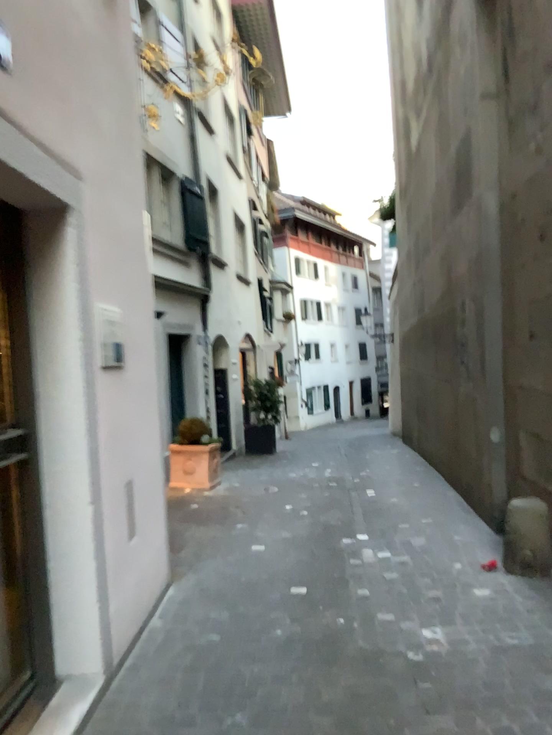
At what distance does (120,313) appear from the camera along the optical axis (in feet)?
10.6

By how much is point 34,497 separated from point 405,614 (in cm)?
209

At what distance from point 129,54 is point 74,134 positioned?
5.17 ft

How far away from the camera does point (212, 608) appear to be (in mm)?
3555

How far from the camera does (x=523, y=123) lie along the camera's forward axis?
4305mm

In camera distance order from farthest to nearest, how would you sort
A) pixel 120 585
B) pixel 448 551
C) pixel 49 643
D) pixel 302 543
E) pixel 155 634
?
pixel 302 543, pixel 448 551, pixel 155 634, pixel 120 585, pixel 49 643

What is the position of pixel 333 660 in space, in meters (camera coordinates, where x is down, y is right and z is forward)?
(1.42, 0.28, 2.88)

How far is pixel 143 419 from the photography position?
3.69 metres

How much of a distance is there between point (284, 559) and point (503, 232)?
9.91ft

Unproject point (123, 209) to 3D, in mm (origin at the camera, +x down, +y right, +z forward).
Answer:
(-843, -849, 3445)

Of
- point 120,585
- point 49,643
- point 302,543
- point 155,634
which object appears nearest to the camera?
point 49,643

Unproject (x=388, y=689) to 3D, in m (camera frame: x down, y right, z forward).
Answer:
(1.40, 0.48, 2.61)

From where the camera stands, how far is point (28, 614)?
262 cm

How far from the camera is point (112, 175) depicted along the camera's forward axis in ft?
10.6

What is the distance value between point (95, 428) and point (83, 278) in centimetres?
66

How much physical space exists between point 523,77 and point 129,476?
3770 mm

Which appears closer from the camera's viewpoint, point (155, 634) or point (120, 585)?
point (120, 585)

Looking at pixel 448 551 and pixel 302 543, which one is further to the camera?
pixel 302 543

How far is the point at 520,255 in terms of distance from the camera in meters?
4.43

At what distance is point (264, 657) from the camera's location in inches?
115

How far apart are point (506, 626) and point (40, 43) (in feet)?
11.3

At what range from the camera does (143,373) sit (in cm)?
373
